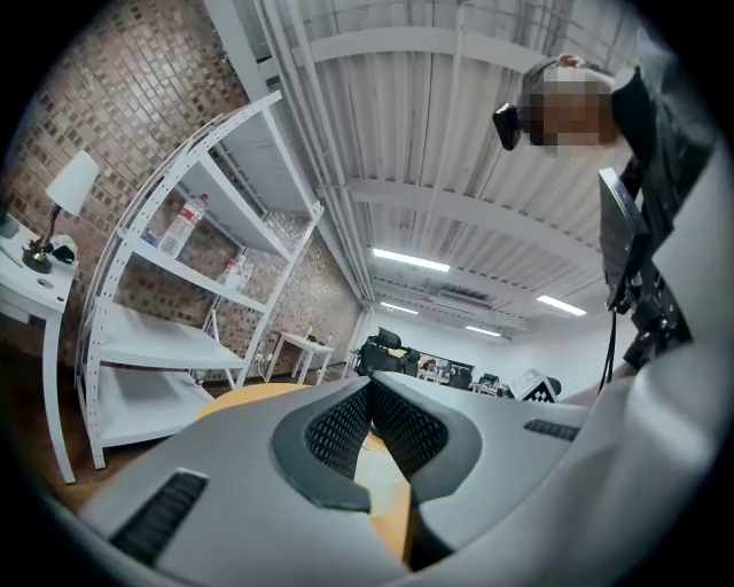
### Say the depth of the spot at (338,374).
365.0 centimeters

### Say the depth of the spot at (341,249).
316.8 centimeters

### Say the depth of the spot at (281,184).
102.0 centimeters

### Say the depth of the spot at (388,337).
157.4 centimeters

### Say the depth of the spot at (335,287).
349.3 centimeters

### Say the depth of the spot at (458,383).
322.3 centimeters

